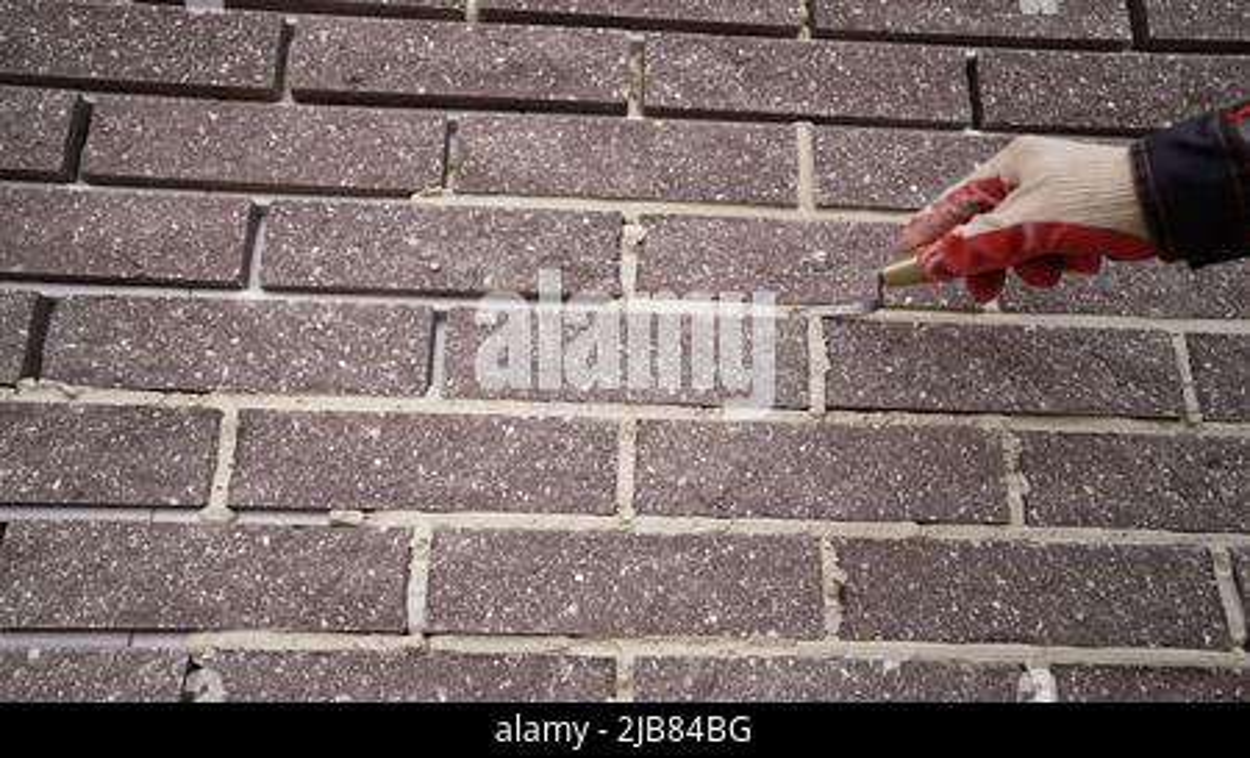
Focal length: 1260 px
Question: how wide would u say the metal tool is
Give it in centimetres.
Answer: 2.1 cm

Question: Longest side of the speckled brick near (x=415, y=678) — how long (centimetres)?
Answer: 25.8 cm

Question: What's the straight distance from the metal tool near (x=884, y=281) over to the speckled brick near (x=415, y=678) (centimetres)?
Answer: 38.9 cm

